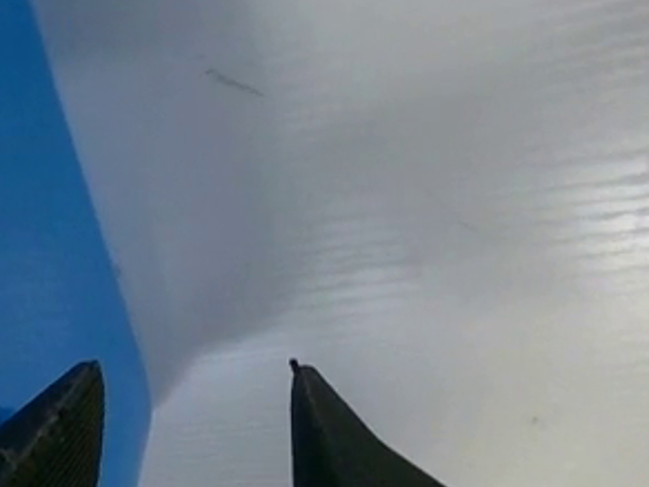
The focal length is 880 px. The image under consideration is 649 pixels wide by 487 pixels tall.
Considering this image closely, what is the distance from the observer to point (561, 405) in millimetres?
278

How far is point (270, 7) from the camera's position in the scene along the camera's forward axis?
0.774 ft

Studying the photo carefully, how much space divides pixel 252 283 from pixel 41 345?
0.110 meters

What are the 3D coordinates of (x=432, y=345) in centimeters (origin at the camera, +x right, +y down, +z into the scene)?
(3.3, 3.2, 27.4)

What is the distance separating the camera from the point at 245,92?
0.806ft

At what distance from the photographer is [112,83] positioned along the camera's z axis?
0.809 feet

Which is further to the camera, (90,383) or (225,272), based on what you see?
(225,272)

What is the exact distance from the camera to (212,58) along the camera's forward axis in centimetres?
24.2

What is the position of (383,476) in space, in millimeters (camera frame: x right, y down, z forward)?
(6, 26, 96)

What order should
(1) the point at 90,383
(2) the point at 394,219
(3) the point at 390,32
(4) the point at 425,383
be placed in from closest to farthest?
(1) the point at 90,383, (3) the point at 390,32, (2) the point at 394,219, (4) the point at 425,383

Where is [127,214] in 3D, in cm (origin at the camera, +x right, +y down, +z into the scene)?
(-6.0, -0.9, 26.3)

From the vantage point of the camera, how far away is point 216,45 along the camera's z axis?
24.1 cm

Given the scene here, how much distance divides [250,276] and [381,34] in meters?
0.082

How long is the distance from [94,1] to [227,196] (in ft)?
0.219

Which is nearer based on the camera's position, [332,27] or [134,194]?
[332,27]

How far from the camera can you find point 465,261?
26.1cm

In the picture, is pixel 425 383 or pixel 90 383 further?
pixel 425 383

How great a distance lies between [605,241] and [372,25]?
0.294 ft

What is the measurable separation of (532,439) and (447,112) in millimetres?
111

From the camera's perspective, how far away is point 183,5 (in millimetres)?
237

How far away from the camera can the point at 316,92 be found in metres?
0.244

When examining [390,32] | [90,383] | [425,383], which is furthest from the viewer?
[425,383]
